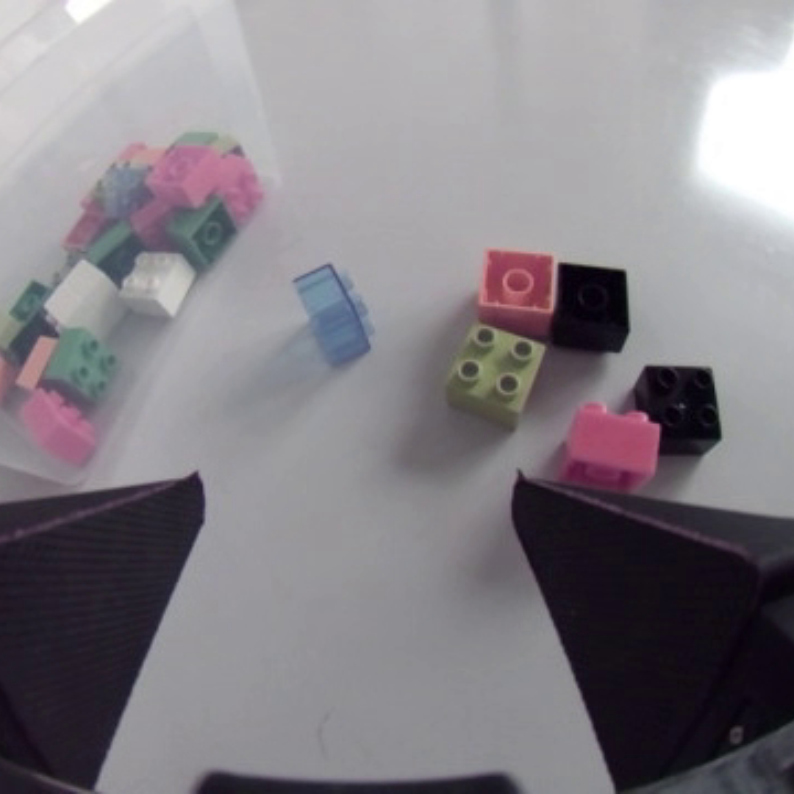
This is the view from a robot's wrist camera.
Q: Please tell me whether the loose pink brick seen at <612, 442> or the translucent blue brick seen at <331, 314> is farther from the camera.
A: the translucent blue brick
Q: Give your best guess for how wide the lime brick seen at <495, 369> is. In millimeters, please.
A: 31 millimeters
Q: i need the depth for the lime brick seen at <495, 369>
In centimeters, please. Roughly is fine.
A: 19 centimeters
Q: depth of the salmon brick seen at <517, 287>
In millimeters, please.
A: 211 millimeters
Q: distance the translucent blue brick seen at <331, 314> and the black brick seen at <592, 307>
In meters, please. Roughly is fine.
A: 0.11 meters
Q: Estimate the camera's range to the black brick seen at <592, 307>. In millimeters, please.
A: 190 millimeters
